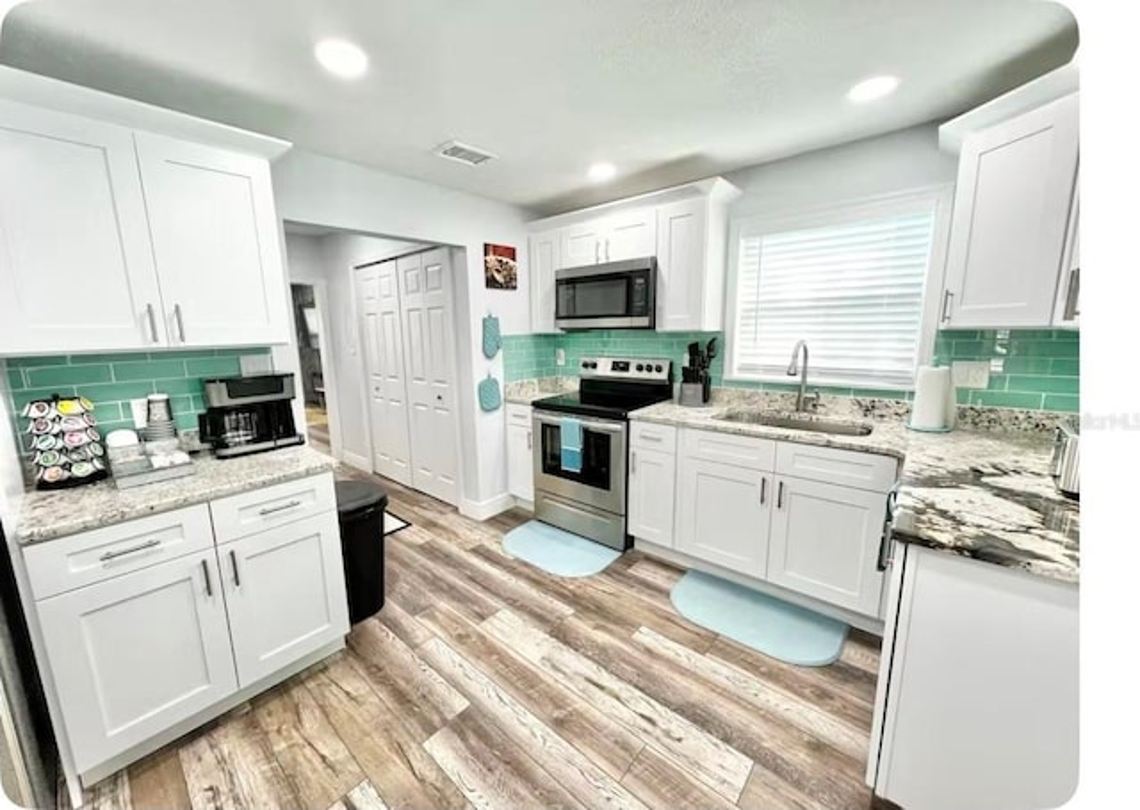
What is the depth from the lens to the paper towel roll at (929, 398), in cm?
196.9
